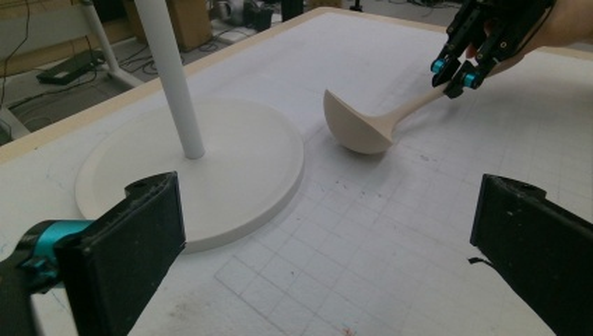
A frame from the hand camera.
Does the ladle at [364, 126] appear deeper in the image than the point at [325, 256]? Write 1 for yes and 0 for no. 1
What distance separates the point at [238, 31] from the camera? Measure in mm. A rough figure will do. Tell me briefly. Roughly 2419 millimetres.
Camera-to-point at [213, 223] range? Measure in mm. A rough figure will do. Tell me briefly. Somewhere near 229 millimetres.
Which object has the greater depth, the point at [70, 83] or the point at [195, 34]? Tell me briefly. The point at [195, 34] is more distant.
